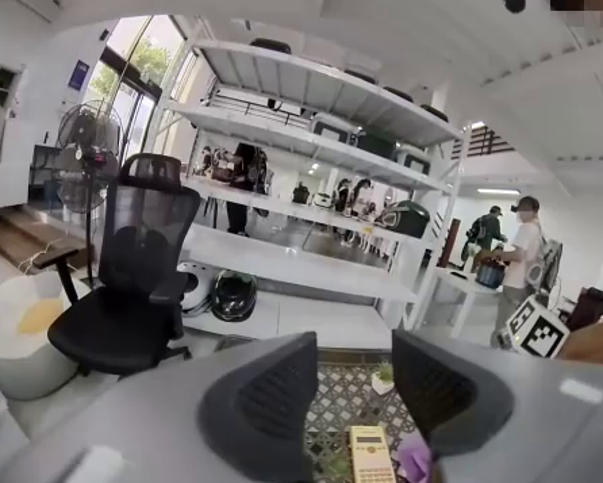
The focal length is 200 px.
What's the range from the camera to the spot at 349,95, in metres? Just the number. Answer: 1.15
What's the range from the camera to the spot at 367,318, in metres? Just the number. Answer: 1.74
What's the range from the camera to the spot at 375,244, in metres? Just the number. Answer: 4.44
